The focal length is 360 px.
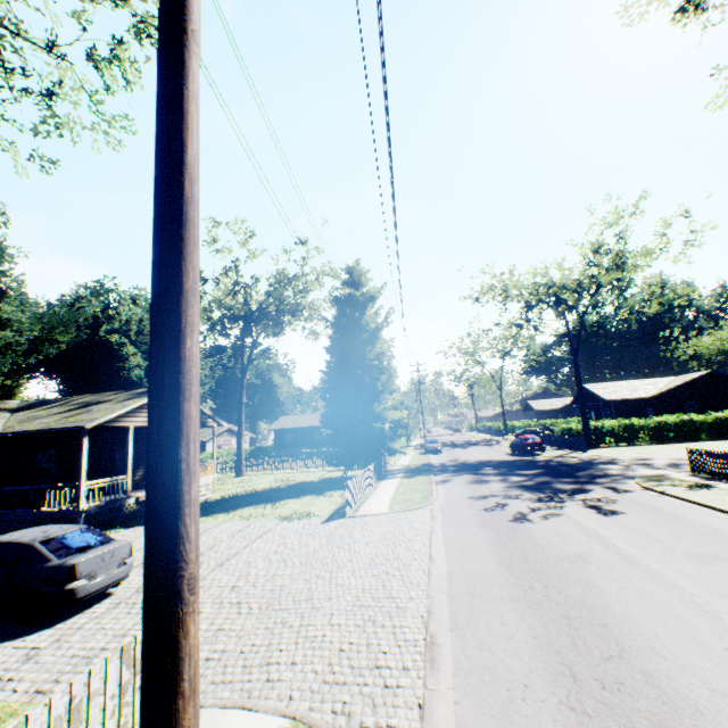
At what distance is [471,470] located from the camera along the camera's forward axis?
82.8 ft

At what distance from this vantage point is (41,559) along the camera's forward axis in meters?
7.79

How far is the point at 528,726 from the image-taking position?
13.4 feet

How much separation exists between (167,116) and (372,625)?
7.44 metres

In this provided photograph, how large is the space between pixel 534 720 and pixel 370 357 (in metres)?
24.0

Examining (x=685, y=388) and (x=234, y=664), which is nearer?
(x=234, y=664)

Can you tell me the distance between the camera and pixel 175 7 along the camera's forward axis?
220 centimetres

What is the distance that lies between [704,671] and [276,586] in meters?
7.50

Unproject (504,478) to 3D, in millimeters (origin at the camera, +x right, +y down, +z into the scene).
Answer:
(8044, 6546, 20844)

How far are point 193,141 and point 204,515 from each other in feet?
59.5

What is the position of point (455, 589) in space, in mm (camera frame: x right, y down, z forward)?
(1884, 4645, 7488)

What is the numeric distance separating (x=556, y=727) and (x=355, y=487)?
13.0m

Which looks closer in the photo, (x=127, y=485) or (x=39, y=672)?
(x=39, y=672)

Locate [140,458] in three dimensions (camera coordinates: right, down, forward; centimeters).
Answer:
(-1547, 657, 2519)

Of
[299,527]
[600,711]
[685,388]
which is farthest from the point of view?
[685,388]

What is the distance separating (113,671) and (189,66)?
218 inches

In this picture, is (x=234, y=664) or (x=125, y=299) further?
(x=125, y=299)

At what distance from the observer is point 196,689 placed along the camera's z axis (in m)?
1.68

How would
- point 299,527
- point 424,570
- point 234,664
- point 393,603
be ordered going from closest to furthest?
point 234,664, point 393,603, point 424,570, point 299,527

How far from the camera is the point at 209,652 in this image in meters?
6.01

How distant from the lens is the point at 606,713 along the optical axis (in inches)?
164

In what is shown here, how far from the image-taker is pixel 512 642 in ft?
18.4

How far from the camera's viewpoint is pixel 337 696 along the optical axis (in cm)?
471
